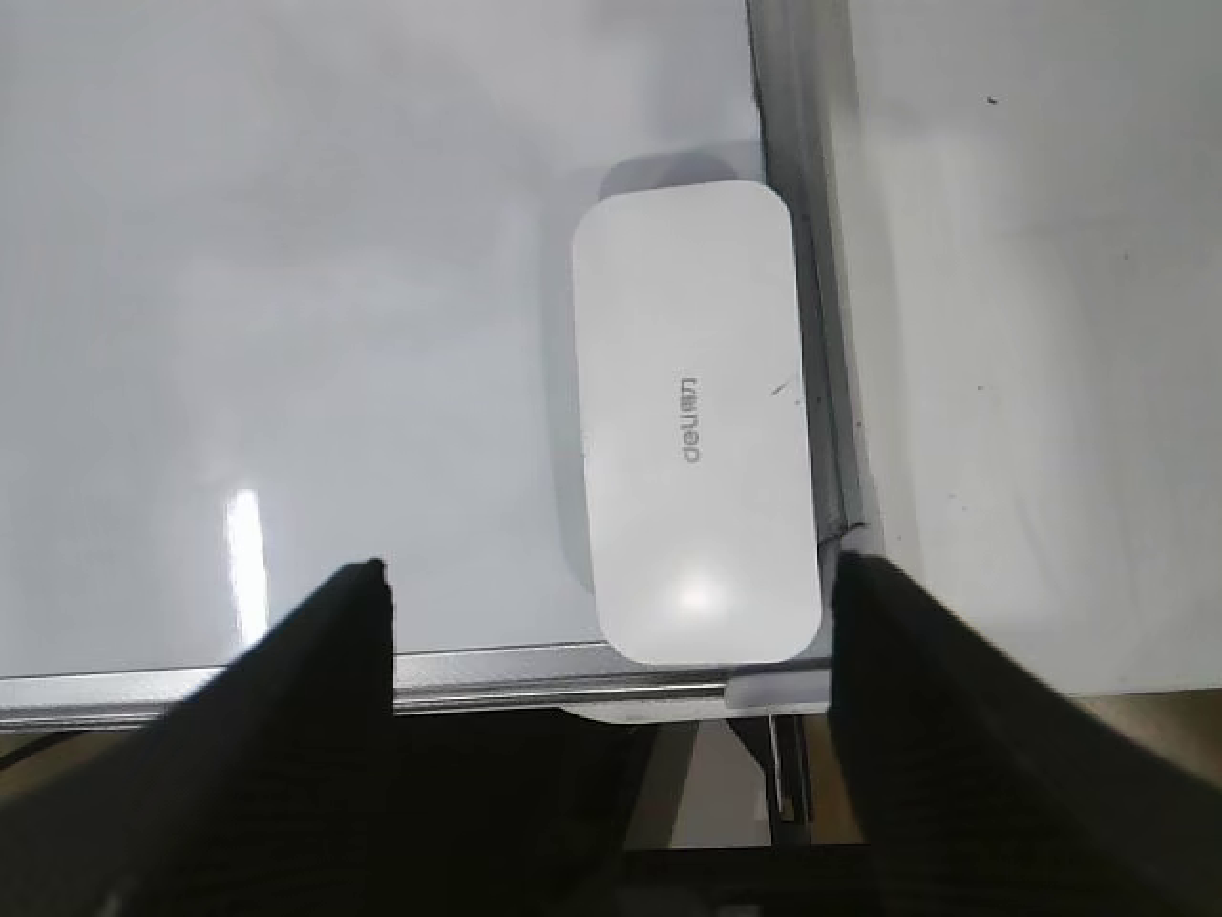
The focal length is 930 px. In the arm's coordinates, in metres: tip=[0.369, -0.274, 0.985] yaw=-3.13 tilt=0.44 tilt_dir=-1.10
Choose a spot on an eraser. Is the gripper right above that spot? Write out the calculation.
Eraser: at (695, 423)
Spot straight below the gripper: (698, 496)
Error right in the image ≈ -0.002 m
Error up in the image ≈ 0.020 m
Image right, in the arm's axes = (cos(yaw), sin(yaw)) = (cos(-3.13), sin(-3.13)) = (-1.000, -0.012)
Image up, in the arm's axes = (-sin(yaw), cos(yaw)) = (0.012, -1.000)
Move = error right * image right + error up * image up = -0.002 * (-1.000, -0.012) + 0.020 * (0.012, -1.000) = (0.002, -0.020) m
Target = tip + move = (0.369, -0.274) + (0.002, -0.020) = (0.371, -0.294) m
Length of the move = sqrt(0.002^2 + (-0.020)^2) = 0.02010 m
Lined up (within 0.02 m)? 0.02010 >= 0.02, so no
